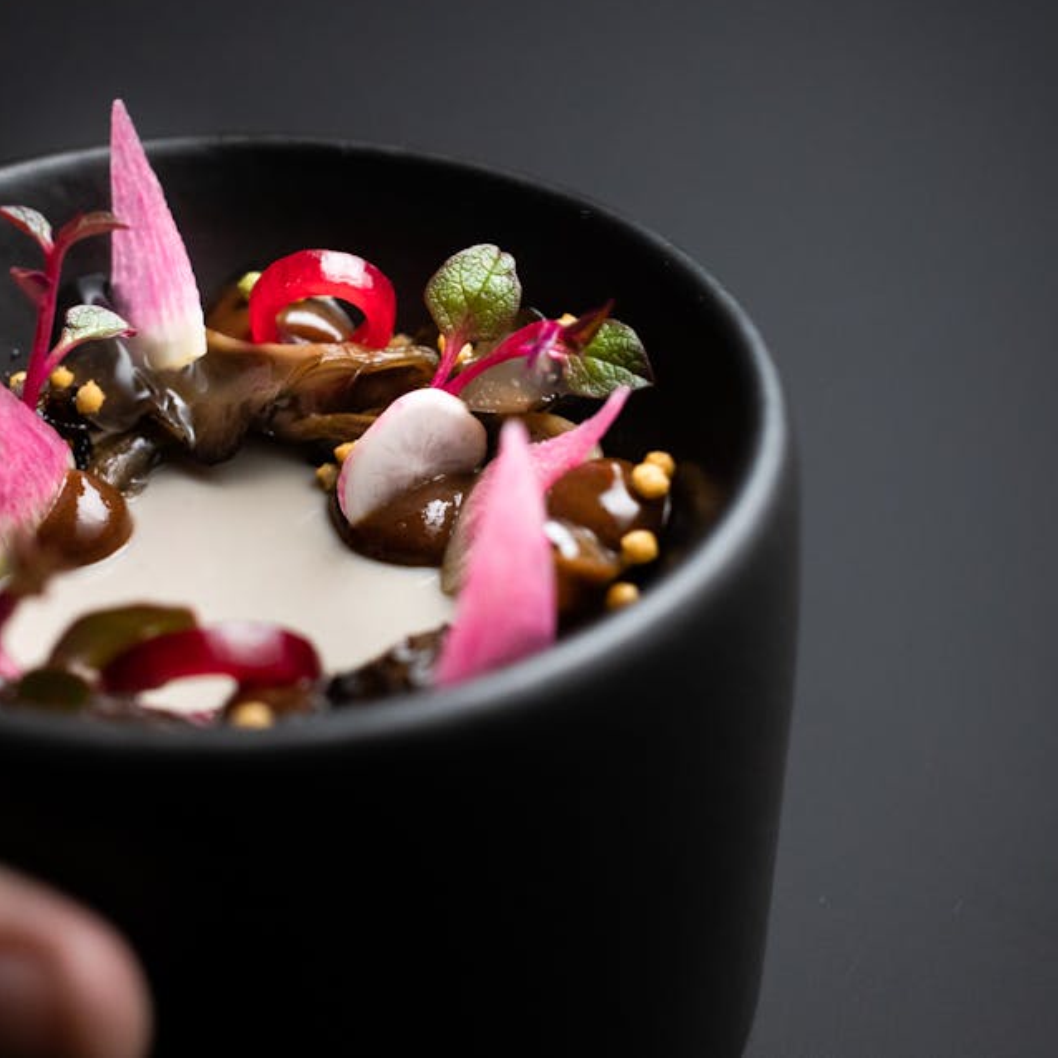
Taking its longest dimension, the watermelon radish slice at (x=148, y=256) measures about 1.1 inches.
From one end to the other, the white radish slice at (x=408, y=450) is roughly 0.6 inches.
Of the matte black bowl exterior and the white radish slice at (x=408, y=450), nearest the camera position is the matte black bowl exterior.
The distance from the camera to the bowl rim is 7.8 inches.
